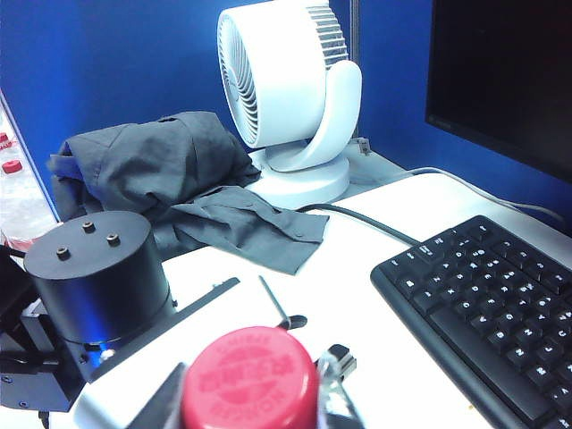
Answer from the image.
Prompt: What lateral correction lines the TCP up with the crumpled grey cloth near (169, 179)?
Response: 15.1 centimeters to the left

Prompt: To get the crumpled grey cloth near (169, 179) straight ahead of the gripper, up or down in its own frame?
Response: down

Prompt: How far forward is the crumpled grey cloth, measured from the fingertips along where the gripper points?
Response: about 38.7 centimeters

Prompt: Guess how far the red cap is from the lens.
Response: about 8.5 centimeters

